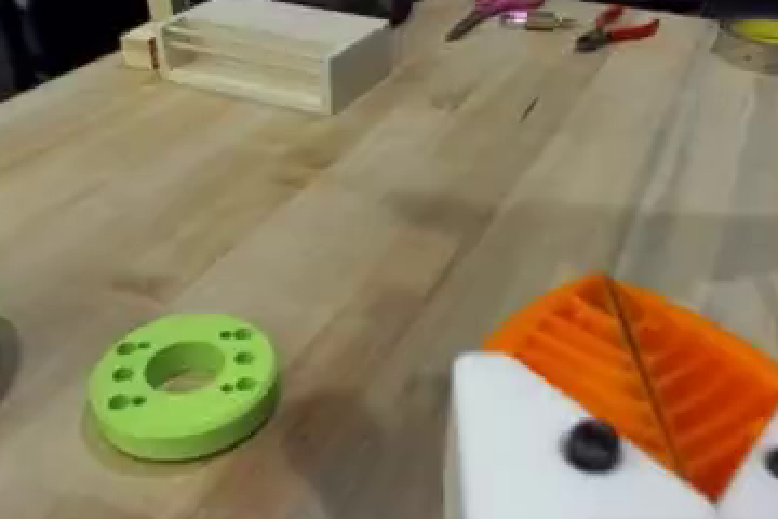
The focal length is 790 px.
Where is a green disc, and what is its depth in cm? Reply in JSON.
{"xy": [180, 383], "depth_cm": 39.6}
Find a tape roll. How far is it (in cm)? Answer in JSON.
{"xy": [766, 44], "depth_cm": 77.7}
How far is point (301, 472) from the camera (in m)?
0.357
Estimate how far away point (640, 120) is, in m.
0.681
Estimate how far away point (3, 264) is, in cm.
48.6
